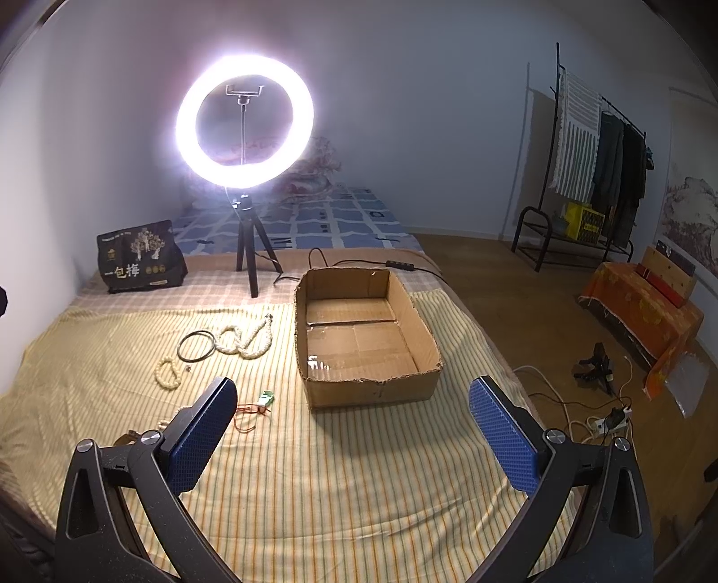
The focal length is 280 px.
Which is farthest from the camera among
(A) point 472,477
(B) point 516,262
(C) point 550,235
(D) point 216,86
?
(B) point 516,262

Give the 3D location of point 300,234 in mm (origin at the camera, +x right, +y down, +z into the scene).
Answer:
(-173, -209, 880)

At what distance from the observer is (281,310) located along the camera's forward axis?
1.613 ft

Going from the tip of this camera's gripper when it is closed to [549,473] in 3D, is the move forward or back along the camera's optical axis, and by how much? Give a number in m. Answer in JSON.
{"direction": "back", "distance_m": 0.083}

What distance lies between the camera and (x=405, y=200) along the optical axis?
179.9cm

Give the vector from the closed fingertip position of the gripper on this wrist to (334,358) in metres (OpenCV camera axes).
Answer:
(-0.028, 0.051, 0.259)

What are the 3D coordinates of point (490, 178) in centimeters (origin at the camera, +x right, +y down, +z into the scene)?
(101.8, -88.6, 173.7)

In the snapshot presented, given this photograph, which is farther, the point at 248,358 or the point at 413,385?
the point at 248,358

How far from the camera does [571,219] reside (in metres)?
1.526

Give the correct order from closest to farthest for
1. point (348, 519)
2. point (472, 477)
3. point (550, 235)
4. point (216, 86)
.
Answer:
point (348, 519), point (472, 477), point (216, 86), point (550, 235)

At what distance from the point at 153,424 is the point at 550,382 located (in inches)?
42.95

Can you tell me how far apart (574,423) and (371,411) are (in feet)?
2.552

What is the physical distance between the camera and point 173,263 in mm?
527

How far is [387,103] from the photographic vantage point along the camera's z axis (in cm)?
141.5

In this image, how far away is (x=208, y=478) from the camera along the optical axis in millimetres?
221

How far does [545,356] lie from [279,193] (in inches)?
53.22

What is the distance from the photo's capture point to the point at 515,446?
6.6cm

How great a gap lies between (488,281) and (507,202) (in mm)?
935

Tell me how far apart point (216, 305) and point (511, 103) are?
7.254 ft

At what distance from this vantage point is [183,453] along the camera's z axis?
6.1cm

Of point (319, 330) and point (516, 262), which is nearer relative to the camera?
point (319, 330)

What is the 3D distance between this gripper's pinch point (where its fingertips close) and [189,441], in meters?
0.082

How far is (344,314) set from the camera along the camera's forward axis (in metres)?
0.483

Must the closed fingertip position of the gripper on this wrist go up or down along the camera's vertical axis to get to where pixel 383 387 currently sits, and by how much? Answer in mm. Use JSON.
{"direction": "down", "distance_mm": 63}

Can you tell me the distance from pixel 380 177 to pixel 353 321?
1492mm

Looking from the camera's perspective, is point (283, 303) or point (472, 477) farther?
point (283, 303)

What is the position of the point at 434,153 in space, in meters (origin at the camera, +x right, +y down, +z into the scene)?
(0.547, -0.974, 1.621)
